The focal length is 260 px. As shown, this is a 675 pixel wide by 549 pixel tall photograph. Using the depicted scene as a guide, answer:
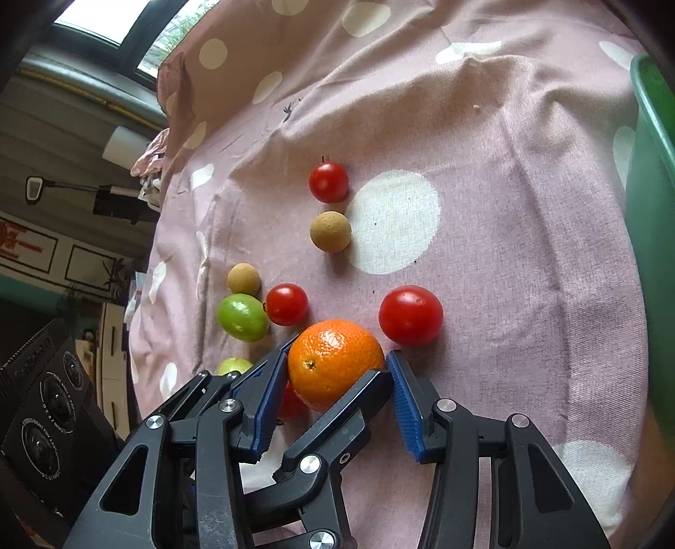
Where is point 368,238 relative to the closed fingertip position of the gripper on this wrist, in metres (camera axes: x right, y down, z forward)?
(0.019, -0.068, 0.029)

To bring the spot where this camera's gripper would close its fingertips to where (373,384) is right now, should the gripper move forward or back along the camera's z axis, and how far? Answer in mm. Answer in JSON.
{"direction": "back", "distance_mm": 37}

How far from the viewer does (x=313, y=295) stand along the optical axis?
17.3cm

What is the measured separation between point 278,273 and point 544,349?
179 millimetres

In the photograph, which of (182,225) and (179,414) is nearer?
(179,414)

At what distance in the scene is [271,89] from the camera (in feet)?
0.997

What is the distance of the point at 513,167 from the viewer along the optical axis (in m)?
0.097

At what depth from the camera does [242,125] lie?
31.9 centimetres

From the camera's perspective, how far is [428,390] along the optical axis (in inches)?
3.37

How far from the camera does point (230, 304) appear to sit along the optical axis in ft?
0.570

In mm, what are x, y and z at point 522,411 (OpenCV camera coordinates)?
(80, 52, 82)

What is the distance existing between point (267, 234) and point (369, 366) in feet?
0.505

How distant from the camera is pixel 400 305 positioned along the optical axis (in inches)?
4.38

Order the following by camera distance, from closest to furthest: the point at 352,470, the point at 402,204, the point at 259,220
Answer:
the point at 352,470, the point at 402,204, the point at 259,220

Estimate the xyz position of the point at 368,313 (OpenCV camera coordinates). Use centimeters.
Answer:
(1.8, 1.4, 14.6)

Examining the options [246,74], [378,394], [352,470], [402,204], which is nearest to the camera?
[378,394]

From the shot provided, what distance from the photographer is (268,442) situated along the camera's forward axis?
0.239 feet

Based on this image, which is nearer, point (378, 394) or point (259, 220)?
point (378, 394)

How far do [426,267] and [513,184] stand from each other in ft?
0.214

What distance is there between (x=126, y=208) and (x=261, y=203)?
1237 millimetres

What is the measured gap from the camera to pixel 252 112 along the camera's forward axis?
1.034 feet

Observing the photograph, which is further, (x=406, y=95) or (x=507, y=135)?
(x=406, y=95)

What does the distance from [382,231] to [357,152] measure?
0.065 meters

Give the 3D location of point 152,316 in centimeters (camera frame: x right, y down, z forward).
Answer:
(-29.2, 4.2, 33.6)

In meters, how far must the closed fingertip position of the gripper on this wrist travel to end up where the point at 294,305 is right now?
0.048

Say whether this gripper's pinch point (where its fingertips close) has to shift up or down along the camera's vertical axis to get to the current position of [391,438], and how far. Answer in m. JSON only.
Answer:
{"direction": "down", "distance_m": 0.041}

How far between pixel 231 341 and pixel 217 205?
0.420 feet
